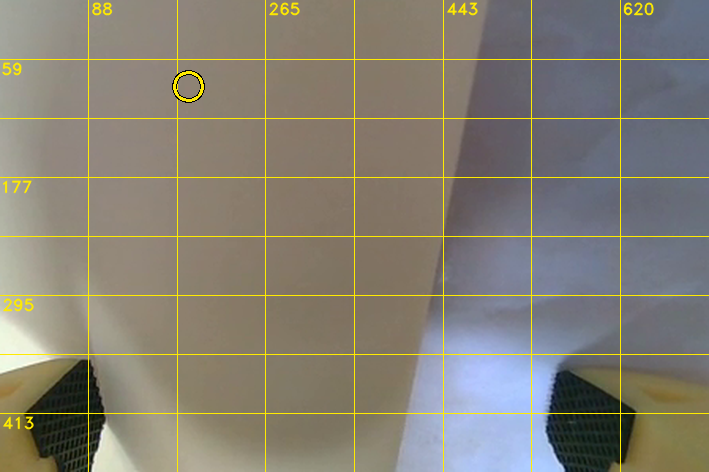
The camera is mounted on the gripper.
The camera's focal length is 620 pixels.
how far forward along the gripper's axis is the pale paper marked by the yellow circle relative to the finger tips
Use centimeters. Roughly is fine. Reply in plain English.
1 cm from the fingertips.
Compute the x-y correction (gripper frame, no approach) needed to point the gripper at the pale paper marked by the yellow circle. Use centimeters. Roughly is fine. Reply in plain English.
Jog 2 cm left and 4 cm up.
